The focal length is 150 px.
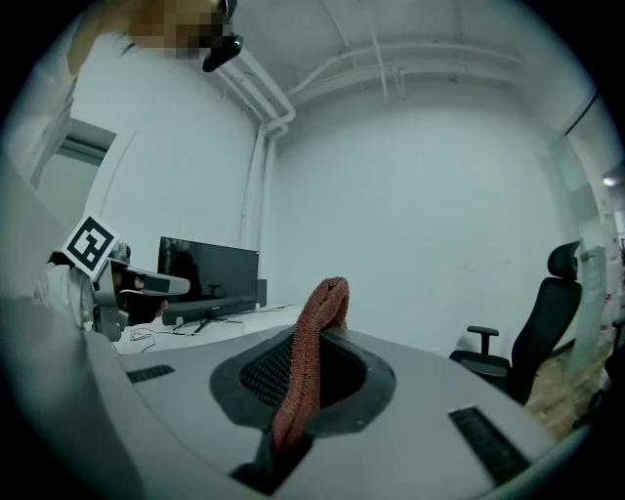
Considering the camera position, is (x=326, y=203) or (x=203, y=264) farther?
(x=326, y=203)

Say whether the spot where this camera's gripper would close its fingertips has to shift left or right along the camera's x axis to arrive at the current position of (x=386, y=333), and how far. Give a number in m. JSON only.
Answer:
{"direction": "right", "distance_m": 0.608}

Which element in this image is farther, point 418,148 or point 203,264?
point 418,148

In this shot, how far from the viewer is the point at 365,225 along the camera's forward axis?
1.17 meters

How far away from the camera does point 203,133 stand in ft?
2.72

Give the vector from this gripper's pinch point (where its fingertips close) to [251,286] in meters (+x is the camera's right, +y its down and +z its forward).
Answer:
(-0.389, 0.181, 0.852)

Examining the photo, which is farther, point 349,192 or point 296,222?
point 296,222

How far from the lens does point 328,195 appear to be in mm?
1346

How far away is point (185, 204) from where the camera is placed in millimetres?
777

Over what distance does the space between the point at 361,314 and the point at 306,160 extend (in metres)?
1.66

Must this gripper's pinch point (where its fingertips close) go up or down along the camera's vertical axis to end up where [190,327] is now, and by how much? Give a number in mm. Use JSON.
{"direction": "down", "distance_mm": 345}

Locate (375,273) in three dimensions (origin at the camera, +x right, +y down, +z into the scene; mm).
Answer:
(518, 169, 1095)

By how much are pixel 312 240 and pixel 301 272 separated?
1.036 ft

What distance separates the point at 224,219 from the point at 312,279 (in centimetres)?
89.9

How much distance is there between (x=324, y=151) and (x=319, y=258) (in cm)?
116.5

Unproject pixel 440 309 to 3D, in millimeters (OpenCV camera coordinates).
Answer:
(987, 426, 851)

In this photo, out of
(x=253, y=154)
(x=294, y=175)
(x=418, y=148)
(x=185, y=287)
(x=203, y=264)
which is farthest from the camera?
(x=294, y=175)

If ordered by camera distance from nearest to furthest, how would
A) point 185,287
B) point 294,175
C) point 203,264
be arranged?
point 185,287 → point 203,264 → point 294,175

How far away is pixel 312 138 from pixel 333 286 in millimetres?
2010

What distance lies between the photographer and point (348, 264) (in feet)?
3.92

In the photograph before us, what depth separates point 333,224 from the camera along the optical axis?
1292 mm

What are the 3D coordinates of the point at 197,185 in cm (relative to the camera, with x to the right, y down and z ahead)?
(-79.7, -48.2, 85.2)

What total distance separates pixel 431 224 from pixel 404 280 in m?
0.50

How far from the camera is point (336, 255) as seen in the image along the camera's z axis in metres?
1.25

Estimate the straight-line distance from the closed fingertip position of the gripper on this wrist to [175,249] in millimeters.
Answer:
775

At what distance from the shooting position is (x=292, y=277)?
139.1 cm

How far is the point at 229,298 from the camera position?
81.3 cm
